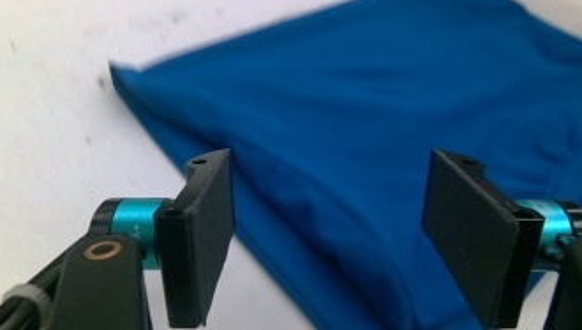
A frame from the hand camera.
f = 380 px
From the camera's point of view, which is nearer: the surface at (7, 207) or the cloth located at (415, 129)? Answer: surface at (7, 207)
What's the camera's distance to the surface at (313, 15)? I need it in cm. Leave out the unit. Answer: 28.4
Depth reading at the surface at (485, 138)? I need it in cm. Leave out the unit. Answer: 23.1
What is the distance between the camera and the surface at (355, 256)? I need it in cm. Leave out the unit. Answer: 15.8
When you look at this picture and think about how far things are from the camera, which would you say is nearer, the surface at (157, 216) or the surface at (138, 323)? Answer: surface at (138, 323)
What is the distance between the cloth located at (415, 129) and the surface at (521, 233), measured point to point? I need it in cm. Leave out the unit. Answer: 15.8
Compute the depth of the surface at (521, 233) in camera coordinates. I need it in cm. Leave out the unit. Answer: 7.2
